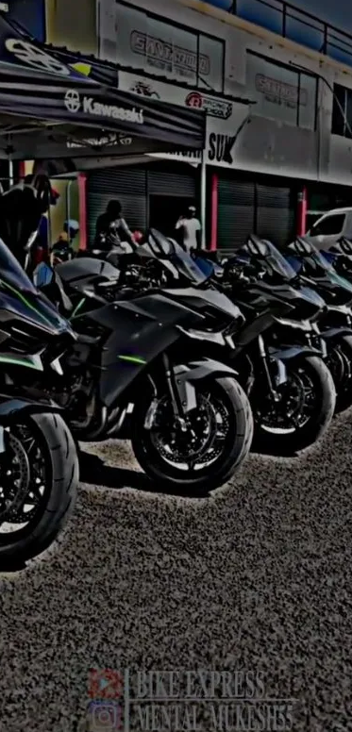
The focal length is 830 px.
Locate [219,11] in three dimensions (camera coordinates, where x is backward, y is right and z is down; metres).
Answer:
(-18.42, 0.96, -7.86)

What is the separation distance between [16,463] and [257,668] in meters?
1.12

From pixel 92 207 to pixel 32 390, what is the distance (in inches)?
530

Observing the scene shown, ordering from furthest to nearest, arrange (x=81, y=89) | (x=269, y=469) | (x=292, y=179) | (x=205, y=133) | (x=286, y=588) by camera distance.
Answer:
(x=292, y=179) → (x=205, y=133) → (x=81, y=89) → (x=269, y=469) → (x=286, y=588)

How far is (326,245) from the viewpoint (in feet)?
47.3

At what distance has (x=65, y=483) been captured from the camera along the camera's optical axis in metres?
2.97

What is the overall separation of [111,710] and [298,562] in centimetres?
122

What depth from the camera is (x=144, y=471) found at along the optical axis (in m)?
4.12

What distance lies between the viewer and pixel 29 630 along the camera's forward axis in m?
2.70

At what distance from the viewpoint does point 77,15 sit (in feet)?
49.4

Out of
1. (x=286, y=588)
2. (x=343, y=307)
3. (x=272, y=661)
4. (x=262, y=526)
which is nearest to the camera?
(x=272, y=661)

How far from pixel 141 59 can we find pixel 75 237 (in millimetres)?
4084

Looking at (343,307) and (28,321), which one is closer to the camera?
(28,321)

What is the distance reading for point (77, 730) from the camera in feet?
7.12

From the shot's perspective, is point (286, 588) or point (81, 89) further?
point (81, 89)

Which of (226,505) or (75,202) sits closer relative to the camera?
(226,505)

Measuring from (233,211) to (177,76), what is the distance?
4150 millimetres

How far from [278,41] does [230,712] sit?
20801mm

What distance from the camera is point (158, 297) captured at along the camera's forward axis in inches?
158

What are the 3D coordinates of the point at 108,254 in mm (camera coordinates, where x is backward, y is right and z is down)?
(-5014, -412, -678)

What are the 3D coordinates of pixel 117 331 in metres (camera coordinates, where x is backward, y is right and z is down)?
(-3.99, -0.28, -0.17)

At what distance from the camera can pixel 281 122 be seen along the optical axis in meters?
20.7

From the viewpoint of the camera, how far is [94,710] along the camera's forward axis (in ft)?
7.44
